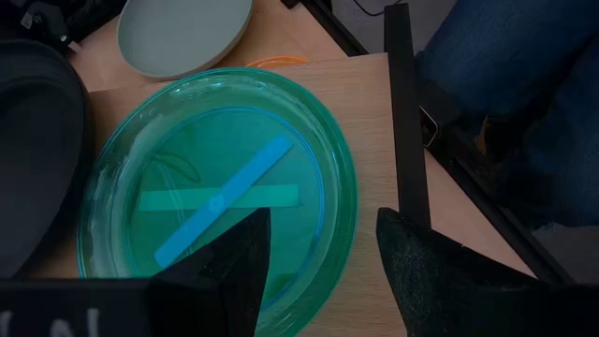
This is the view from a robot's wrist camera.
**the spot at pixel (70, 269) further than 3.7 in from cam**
Yes

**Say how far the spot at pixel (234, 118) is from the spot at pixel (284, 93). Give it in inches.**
~1.3 in

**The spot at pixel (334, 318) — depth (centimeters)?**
~14.0 cm

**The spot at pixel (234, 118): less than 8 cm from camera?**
No

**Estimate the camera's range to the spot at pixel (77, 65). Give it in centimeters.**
~45.8 cm

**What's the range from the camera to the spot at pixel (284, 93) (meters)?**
~0.172 m

